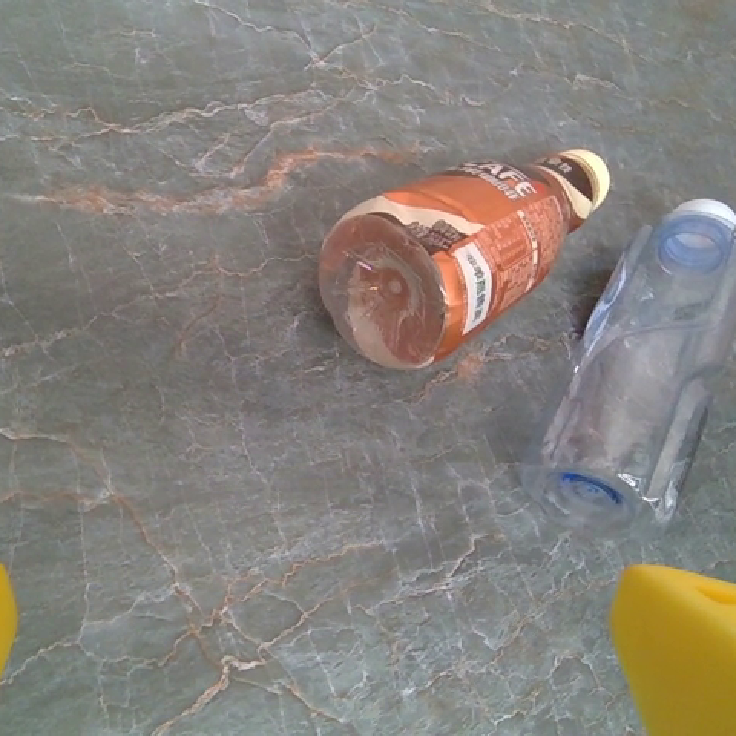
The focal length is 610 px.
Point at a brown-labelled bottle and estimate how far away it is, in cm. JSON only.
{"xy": [451, 276], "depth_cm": 18.2}
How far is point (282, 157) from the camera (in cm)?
24.7
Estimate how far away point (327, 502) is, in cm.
21.6
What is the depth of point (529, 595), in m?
0.241
